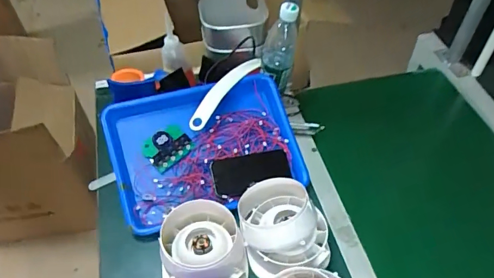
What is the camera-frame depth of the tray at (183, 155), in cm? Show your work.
Edge pixels: (114, 179), (290, 124)
Real size parallel to the image plane ≈ 34.7 cm
Size in pixels = √((290 - 114)² + (179 - 124)²) = 184 px
Focal length ≈ 390 px
Distance from the camera = focal length × real size / size in pixels = 390 × 34.7 / 184 = 73.5 cm
